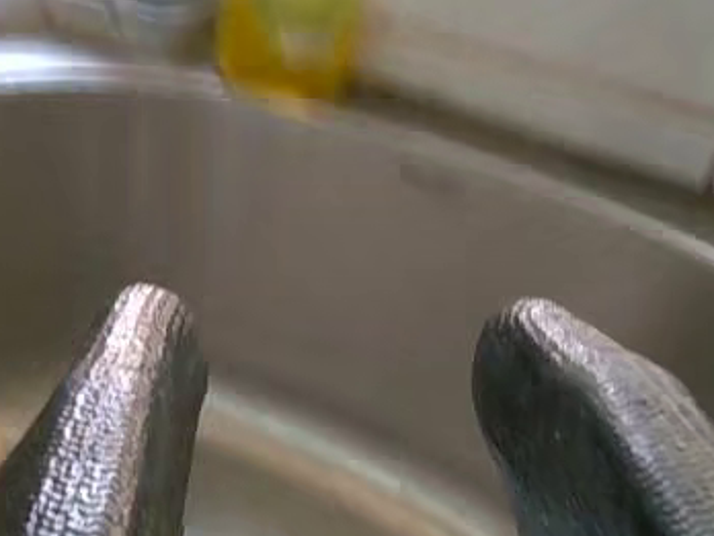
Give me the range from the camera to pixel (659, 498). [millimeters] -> about 67 millimeters
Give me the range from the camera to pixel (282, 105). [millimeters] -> about 417 millimeters
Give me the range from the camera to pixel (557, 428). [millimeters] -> about 84 millimeters
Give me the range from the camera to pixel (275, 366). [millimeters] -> about 480 millimeters
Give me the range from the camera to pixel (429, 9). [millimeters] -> about 435 millimeters
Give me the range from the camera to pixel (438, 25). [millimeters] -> about 436 millimeters
